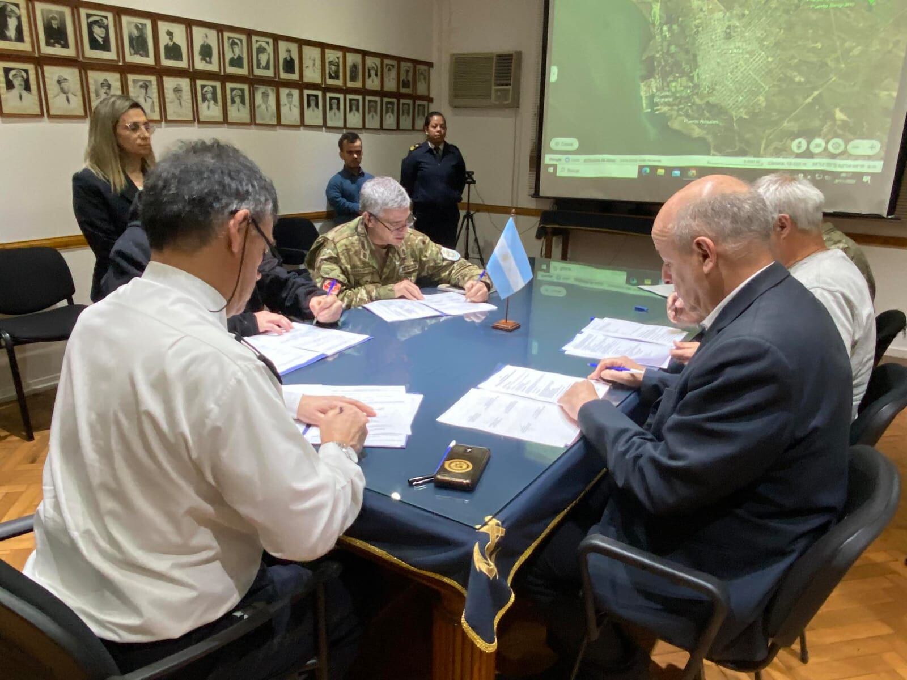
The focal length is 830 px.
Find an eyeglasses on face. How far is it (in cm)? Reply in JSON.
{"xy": [265, 238], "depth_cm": 124.4}
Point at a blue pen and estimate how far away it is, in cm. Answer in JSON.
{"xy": [621, 369], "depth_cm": 171.9}
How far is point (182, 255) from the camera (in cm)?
117.9
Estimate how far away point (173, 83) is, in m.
3.522
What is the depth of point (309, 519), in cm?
115.0
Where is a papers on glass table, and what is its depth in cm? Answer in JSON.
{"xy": [520, 407], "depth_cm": 154.8}
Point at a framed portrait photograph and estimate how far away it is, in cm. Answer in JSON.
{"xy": [98, 34], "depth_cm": 316.4}
